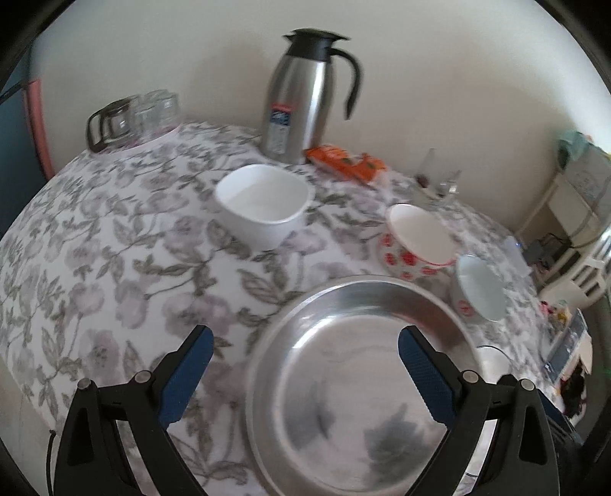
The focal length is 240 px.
Q: Distance of pixel <265, 218> from the lens?
A: It's roughly 31.3 centimetres from the lens.
Q: How far into the scene is pixel <216, 208>, counting from the camera?
A: It's about 31.5 centimetres away.
Q: Depth reading at pixel <348, 187>?
A: Roughly 40.8 centimetres.
Q: At what distance from the camera does pixel <238, 321> appear?
A: I'd say 22.6 centimetres.
Q: Tell me the distance from the viewpoint to pixel <432, 137>.
A: Estimated at 45.1 centimetres.
Q: Estimate how far from the lens pixel <460, 154> is.
A: Estimated at 45.7 centimetres.
